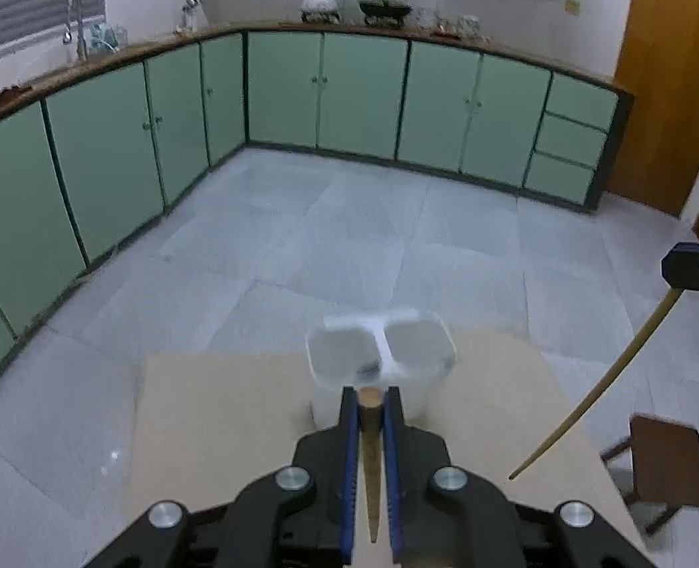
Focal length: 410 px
The z-distance from the camera to the spot at pixel 324,274 is 1.53 m.
The spot at pixel 223,365 has a depth from the camera of 0.53 m.
Of the pair the spot at pixel 439,62 and the spot at pixel 134,55, the one farther out is the spot at pixel 439,62.
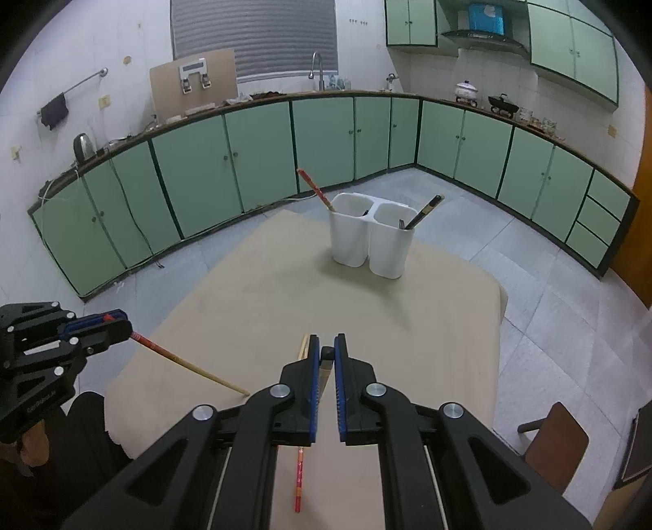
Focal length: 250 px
The z-distance from the camera to the spot at pixel 164,386 is 0.31 m.
The spot at pixel 457,345 has a depth from the camera of 0.35 m.
Of the pair the spot at pixel 465,180 and the spot at pixel 280,297, the one farther out is the spot at pixel 465,180.
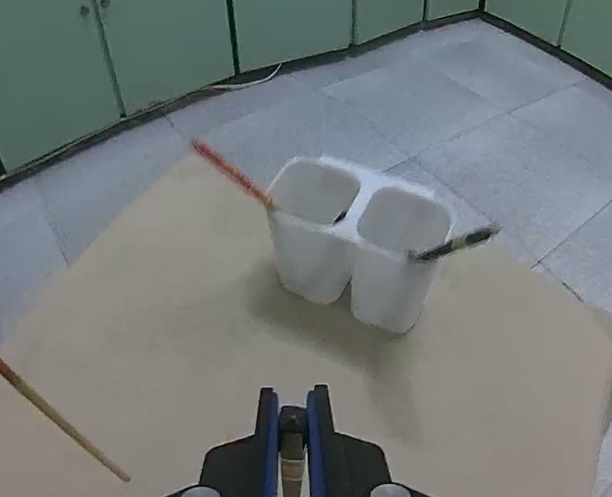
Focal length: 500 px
The z-distance from the camera to the spot at pixel 360,411 is 0.42 m.
The spot at pixel 220,439 has a depth from the camera of 0.40 m.
Of the pair the spot at pixel 131,234 and the spot at pixel 173,409, the one farther out is the spot at pixel 131,234.
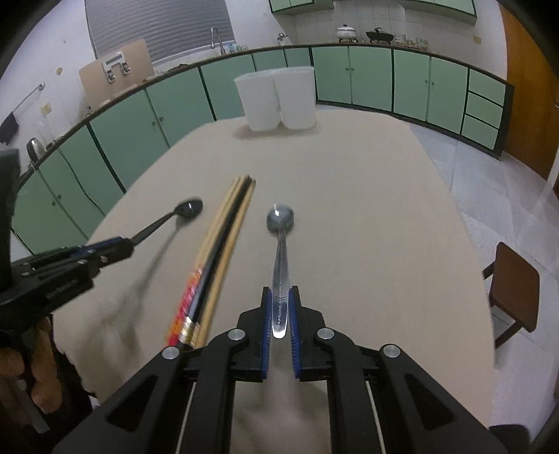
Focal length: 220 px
The z-distance from the camera to the spot at pixel 380,104 is 1.73 m.
The spot at pixel 227,286 has a depth from the camera of 0.18 m.
Of the pair the spot at pixel 322,366 and the spot at pixel 141,328, the one farther out is the spot at pixel 141,328.
